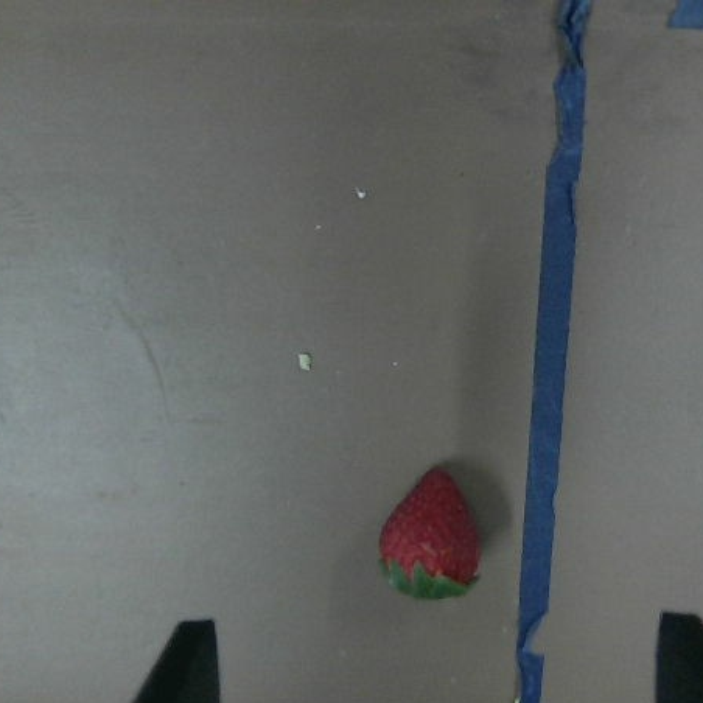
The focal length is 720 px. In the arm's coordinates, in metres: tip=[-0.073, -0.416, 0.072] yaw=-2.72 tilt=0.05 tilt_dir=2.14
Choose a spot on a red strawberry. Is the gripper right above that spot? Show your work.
Red strawberry: pixel (430, 545)
Where the gripper would land: (422, 557)
Error right in the picture ≈ 0.003 m
Error up in the picture ≈ 0.003 m
Picture right, in the arm's axes = (cos(yaw), sin(yaw)) = (cos(-2.72), sin(-2.72)) = (-0.912, -0.409)
Picture up, in the arm's axes = (-sin(yaw), cos(yaw)) = (0.409, -0.912)
Move = error right × picture right + error up × picture up = 0.003 × (-0.912, -0.409) + 0.003 × (0.409, -0.912) = (-0.002, -0.004) m
New position = tip + move = (-0.073, -0.416) + (-0.002, -0.004) = (-0.075, -0.420) m
Length of the move = √((-0.002)² + (-0.004)²) = 0.004 m
Lined up (within 0.02 m)? 0.004 < 0.02, so yes
